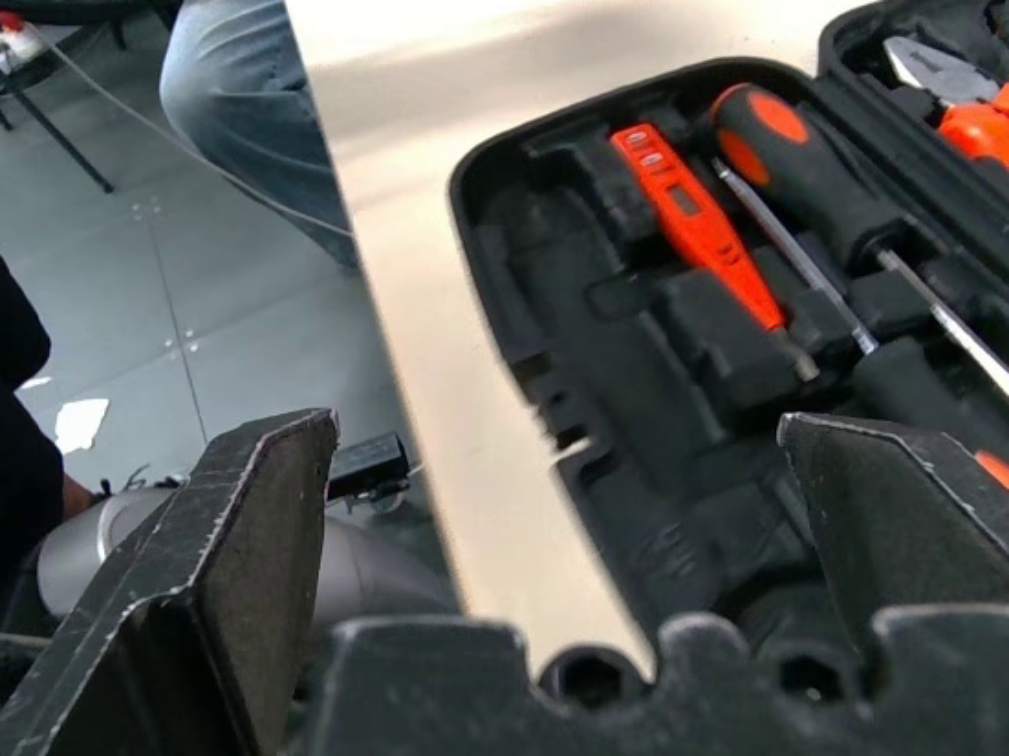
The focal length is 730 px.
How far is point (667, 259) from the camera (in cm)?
24.7
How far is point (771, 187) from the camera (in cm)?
24.2
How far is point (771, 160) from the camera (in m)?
0.24
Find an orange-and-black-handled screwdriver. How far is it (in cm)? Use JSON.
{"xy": [694, 224], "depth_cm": 23.5}
